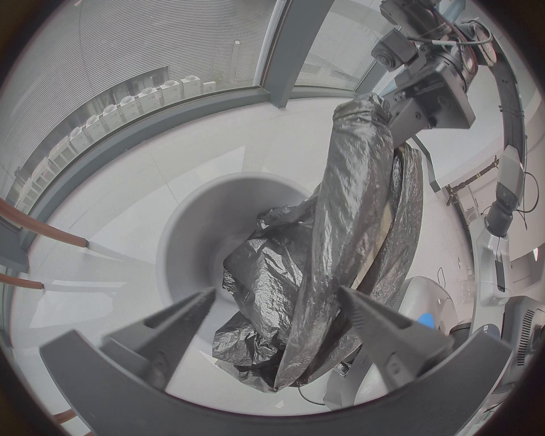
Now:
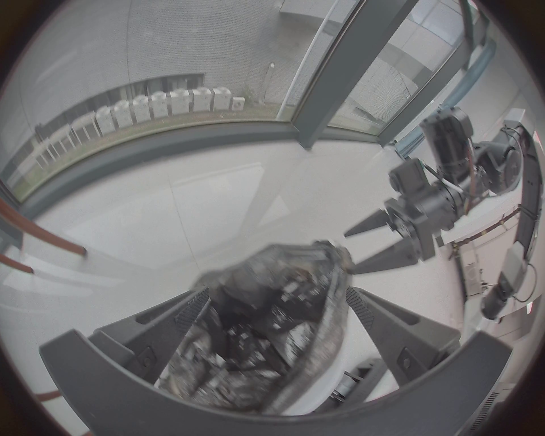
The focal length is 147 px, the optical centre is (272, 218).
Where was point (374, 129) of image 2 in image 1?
[350, 85]
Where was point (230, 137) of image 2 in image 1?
[203, 109]
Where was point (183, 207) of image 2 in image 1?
[171, 177]
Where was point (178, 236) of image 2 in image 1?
[170, 202]
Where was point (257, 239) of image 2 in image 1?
hidden
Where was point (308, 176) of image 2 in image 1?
[285, 131]
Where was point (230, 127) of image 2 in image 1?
[201, 100]
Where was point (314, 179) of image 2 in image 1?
[293, 133]
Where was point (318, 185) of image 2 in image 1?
[297, 138]
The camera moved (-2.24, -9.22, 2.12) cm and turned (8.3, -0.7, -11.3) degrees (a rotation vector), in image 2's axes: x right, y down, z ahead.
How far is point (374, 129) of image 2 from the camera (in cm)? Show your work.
Match in image 1: (350, 85)
Lens distortion: too large to triangulate
Depth by eye ≈ 120.5 cm
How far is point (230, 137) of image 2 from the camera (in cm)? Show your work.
Match in image 1: (203, 109)
Lens distortion: too large to triangulate
Depth by eye ≈ 51.7 cm
